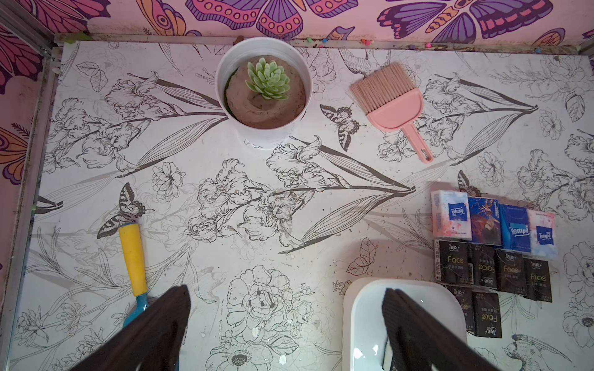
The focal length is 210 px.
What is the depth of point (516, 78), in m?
0.445
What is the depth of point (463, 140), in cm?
41.1
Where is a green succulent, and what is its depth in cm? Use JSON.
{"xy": [269, 83], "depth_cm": 26.8}
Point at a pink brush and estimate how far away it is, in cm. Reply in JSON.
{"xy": [386, 93], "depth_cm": 41.0}
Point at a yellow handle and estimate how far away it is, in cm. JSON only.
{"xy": [128, 231], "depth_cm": 31.9}
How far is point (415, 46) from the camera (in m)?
0.457
